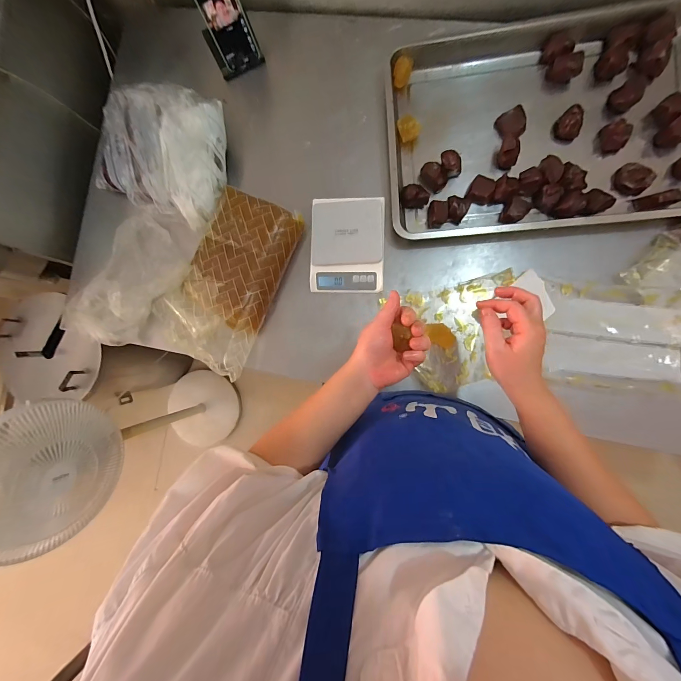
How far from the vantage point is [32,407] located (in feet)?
2.272

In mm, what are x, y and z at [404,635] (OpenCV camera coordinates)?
(32, 147, 152)

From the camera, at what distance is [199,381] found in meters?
1.624

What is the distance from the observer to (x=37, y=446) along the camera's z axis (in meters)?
0.685

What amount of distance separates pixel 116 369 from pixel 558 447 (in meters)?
1.306

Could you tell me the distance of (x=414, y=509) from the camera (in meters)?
0.205

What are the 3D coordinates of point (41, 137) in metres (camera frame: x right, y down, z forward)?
(-0.636, -0.431, 0.648)

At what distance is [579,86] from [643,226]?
0.318 metres

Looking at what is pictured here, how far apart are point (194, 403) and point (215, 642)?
166.8 cm

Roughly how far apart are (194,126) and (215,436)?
1301 mm

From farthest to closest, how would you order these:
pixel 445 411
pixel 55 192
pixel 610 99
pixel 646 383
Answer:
pixel 55 192 → pixel 610 99 → pixel 646 383 → pixel 445 411

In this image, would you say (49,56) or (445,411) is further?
(49,56)

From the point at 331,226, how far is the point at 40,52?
67.4 centimetres

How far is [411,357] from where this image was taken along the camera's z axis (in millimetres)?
397

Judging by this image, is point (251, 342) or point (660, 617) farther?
point (251, 342)

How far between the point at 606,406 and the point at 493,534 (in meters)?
0.570

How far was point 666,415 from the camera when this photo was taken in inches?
21.43

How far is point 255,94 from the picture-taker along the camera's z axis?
713 millimetres

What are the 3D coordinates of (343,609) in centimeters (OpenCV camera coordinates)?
(0.2, 14.4, 16.4)

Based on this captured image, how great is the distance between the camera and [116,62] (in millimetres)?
733

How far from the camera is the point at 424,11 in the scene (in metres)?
0.667

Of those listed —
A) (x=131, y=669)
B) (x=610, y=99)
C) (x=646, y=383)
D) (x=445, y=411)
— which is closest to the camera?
(x=131, y=669)

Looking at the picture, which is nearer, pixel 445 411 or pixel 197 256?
pixel 445 411
